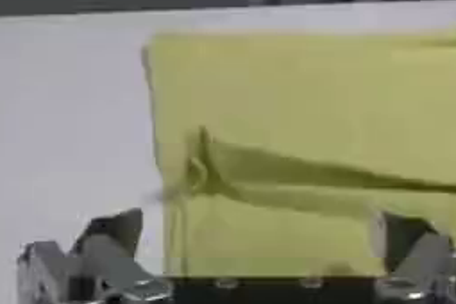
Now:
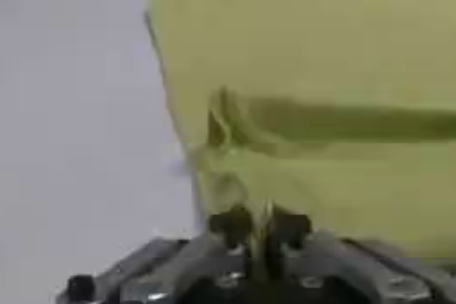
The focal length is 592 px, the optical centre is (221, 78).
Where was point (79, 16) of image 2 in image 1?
[18, 145]
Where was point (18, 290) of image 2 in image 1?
out of view
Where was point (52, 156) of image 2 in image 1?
out of view
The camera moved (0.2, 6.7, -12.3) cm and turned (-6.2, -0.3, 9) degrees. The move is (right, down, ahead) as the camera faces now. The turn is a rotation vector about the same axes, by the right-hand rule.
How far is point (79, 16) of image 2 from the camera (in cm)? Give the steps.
Same point in image 1: (18, 145)
Lens distortion: small
Corrected for the turn = (18, 145) rotated by (6.2, 0.3, -9) degrees = (31, 111)
Disparity in y = 111 − 16 = 95 px
Pixels from centre = 111 − 78 = 33 px
Depth = (focal length × move down − pixels from centre × move ahead) ÷ disparity = (592 × 6.7 − 33 × (-12.3)) ÷ 95 = (3966.4 − (-405.9)) ÷ 95 = 4372.3 ÷ 95 = 46.0 cm
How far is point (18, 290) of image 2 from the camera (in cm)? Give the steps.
Same point in image 1: out of view, so can't triangulate
Depth by eye ≈ 23.8 cm
